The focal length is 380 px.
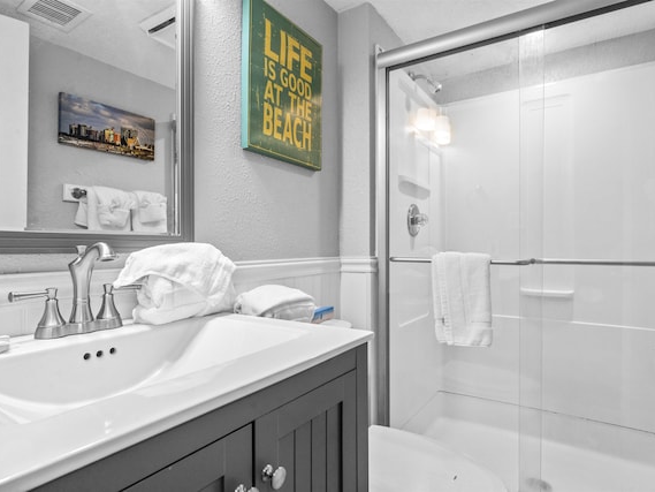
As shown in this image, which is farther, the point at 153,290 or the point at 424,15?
the point at 424,15

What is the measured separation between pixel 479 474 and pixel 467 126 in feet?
4.11

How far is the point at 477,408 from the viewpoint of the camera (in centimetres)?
160

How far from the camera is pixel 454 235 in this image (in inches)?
62.1

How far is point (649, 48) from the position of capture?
1266 mm

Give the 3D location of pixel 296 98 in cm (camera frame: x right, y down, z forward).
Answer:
(-12, -58, 152)

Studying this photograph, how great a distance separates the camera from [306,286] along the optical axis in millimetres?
1574

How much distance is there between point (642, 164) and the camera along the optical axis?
4.18ft

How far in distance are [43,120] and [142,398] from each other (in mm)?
653

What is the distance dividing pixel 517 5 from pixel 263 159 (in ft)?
4.40

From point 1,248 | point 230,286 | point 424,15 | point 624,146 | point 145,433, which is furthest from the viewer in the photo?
point 424,15

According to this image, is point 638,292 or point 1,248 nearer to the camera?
point 1,248

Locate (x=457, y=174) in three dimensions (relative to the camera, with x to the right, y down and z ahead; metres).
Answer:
(0.54, -0.29, 1.57)

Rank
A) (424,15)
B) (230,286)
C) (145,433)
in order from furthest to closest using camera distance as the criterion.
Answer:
(424,15), (230,286), (145,433)

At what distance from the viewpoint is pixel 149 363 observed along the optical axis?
84 centimetres

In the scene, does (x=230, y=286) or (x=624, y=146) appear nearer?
(x=230, y=286)

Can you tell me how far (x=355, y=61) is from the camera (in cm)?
179

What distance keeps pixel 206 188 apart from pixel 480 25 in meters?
1.23

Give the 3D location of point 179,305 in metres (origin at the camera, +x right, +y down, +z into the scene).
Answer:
(-0.35, 0.14, 0.90)

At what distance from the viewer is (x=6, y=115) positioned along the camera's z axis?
2.44 feet

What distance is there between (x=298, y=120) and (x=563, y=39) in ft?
3.35

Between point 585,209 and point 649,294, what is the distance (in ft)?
1.15

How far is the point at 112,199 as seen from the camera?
36.0 inches
